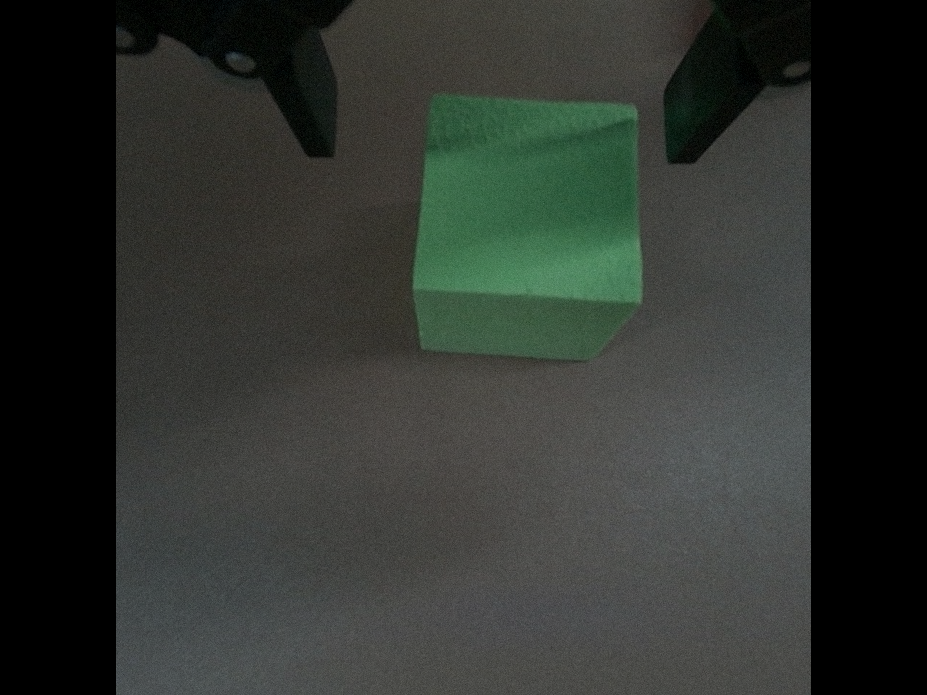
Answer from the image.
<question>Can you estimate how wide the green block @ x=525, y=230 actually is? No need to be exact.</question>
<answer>6 cm</answer>
